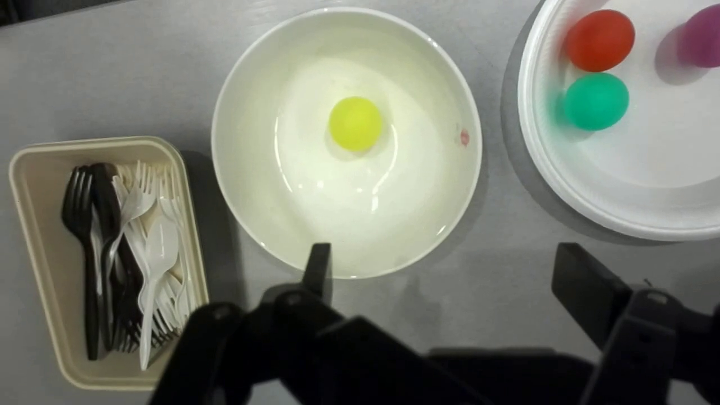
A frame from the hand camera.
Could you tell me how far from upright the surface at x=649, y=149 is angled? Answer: 87°
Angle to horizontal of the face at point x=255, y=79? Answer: 72°
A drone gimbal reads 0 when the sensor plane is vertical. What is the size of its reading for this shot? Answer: 75°
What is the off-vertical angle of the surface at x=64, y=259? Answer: 18°
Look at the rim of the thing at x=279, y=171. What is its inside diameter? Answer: 166 millimetres
